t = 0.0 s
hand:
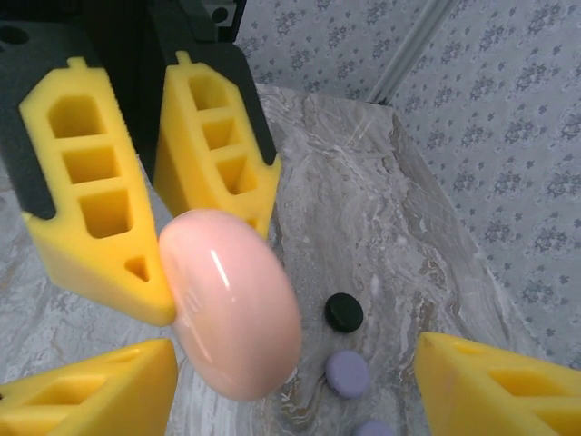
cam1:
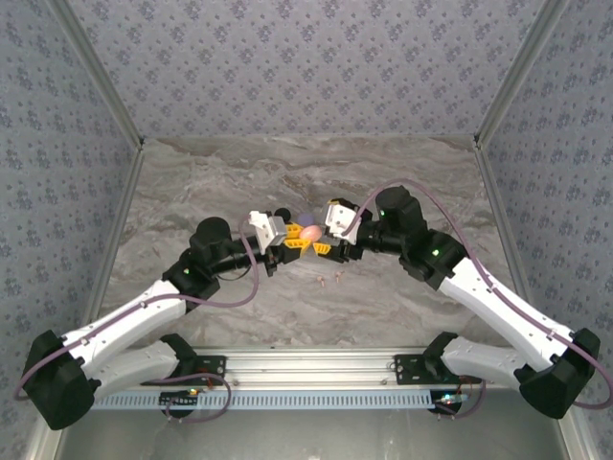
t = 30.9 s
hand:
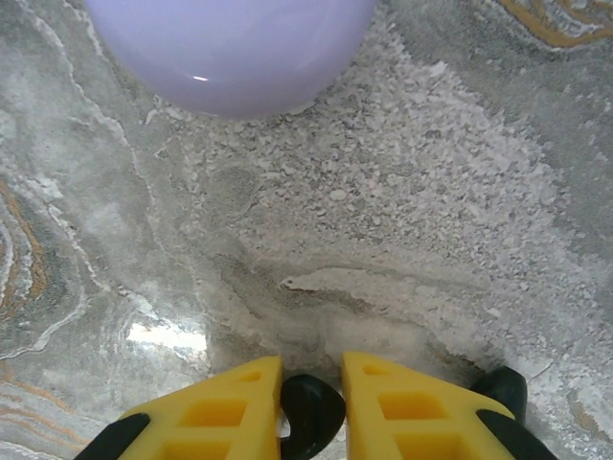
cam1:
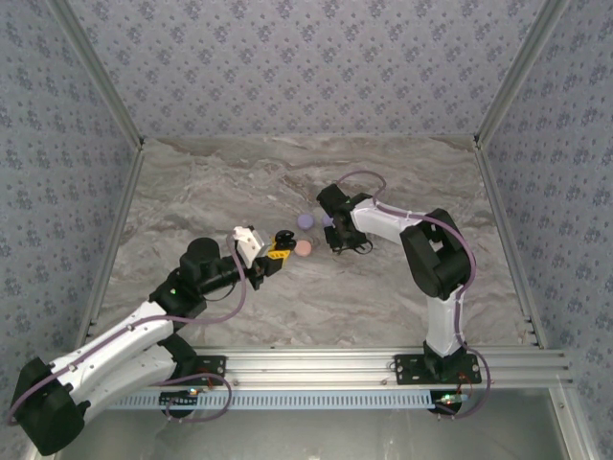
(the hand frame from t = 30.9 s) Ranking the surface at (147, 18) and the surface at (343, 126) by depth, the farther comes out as the surface at (343, 126).
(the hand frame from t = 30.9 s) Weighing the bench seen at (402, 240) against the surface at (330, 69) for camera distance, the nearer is the surface at (330, 69).
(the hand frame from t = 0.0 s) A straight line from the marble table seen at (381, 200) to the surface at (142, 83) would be 536 mm long.
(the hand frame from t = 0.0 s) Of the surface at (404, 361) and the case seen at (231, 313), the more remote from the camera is the surface at (404, 361).
